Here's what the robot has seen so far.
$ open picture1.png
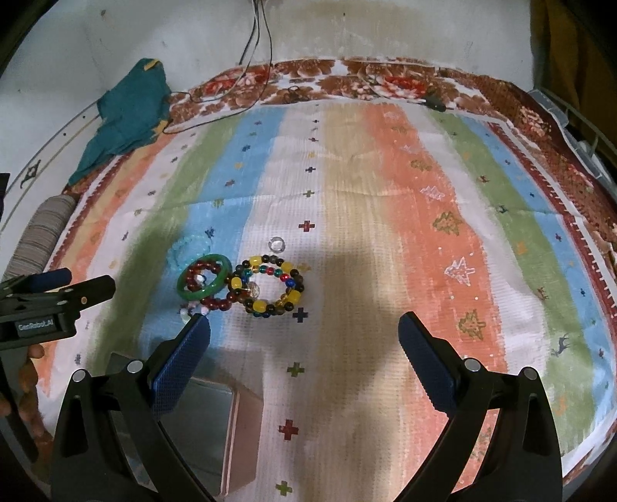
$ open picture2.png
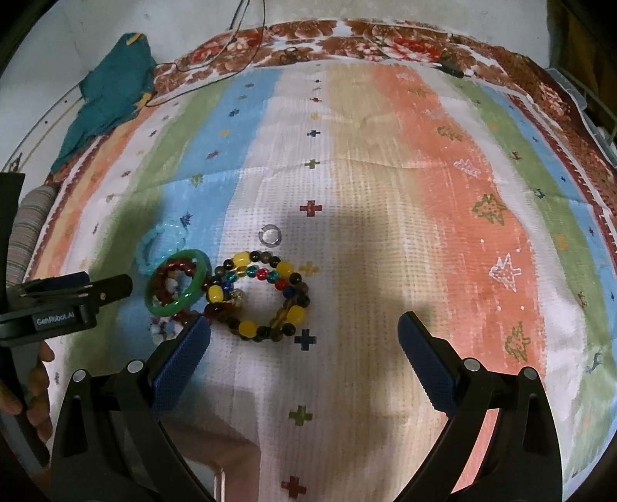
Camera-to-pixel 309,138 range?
10.6 in

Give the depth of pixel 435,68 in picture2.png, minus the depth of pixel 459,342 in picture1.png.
8.0 in

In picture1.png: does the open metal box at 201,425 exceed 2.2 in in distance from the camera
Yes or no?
Yes

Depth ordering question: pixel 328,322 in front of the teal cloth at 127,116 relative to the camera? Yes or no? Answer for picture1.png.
Yes

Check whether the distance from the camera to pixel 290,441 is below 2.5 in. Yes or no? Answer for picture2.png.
No

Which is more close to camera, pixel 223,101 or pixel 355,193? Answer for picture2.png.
Pixel 355,193

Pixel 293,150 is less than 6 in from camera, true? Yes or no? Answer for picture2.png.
No

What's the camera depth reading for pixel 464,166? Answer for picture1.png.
14.2 in

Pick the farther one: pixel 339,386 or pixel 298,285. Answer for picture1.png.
Pixel 298,285

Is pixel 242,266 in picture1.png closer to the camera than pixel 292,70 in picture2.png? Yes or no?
Yes

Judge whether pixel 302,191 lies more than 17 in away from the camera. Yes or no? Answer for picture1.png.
No

